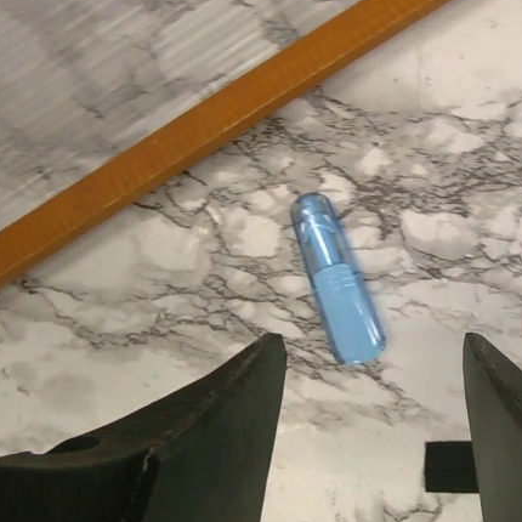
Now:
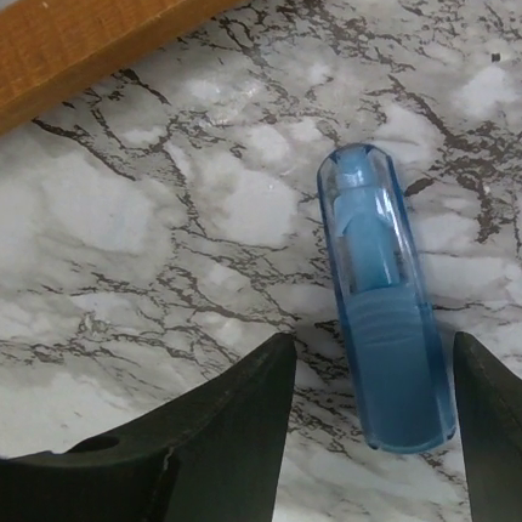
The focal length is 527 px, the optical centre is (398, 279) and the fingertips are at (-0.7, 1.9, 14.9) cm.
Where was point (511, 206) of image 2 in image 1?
[396, 218]
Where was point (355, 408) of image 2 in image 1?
[325, 346]
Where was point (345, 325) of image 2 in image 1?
[314, 293]
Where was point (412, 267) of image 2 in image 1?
[347, 257]
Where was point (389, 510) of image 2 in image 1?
[353, 414]
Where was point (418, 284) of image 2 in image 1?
[352, 266]
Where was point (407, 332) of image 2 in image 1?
[349, 291]
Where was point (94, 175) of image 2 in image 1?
[166, 228]
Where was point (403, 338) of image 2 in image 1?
[347, 295]
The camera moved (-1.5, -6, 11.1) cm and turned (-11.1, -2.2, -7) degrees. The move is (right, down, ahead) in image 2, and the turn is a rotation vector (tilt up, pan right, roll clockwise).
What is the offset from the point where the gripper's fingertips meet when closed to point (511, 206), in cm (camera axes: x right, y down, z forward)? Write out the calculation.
Match in image 1: (396, 218)
Lens distortion: small
With the camera's turn undone = (396, 218) rotated by (11.1, 2.2, 7) degrees = (431, 112)
Parallax in y = 112 - 206 = -94 px
Pixels from centre = 112 - 279 = -167 px
Depth = (focal length * move down - pixels from centre * move ahead) / parallax = (527 * (-6) - (-167) * 11.1) / (-94) = (-3162 - (-1853.7)) / (-94) = -1308.3 / (-94) = 13.9 cm
Right of the camera = (x - centre x) * depth / focal length = (511 - 398) * 13.9 / 527 = 3.0 cm
Down from the camera = (y - centre y) * depth / focal length = (206 - 279) * 13.9 / 527 = -1.9 cm
From the fingertips = (right, down, depth) - fingertips = (3.0, -1.9, 13.9) - (-0.7, 1.9, 14.9) = (3.7, -3.8, -1.0) cm
Between the fingers? no
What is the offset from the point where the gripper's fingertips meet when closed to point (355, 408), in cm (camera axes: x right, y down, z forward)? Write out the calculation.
Match in image 1: (325, 346)
Lens distortion: small
With the camera's turn undone = (325, 346) rotated by (11.1, 2.2, 7) degrees = (344, 236)
Parallax in y = 236 - 408 = -172 px
Pixels from centre = 236 - 279 = -43 px
Depth = (focal length * move down - pixels from centre * move ahead) / parallax = (527 * (-6) - (-43) * 11.1) / (-172) = (-3162 - (-477.3)) / (-172) = -2684.7 / (-172) = 15.6 cm
Right of the camera = (x - centre x) * depth / focal length = (355 - 398) * 15.6 / 527 = -1.3 cm
Down from the camera = (y - centre y) * depth / focal length = (408 - 279) * 15.6 / 527 = 3.8 cm
From the fingertips = (right, down, depth) - fingertips = (-1.3, 3.8, 15.6) - (-0.7, 1.9, 14.9) = (-0.6, 1.9, 0.7) cm
Between the fingers? maybe
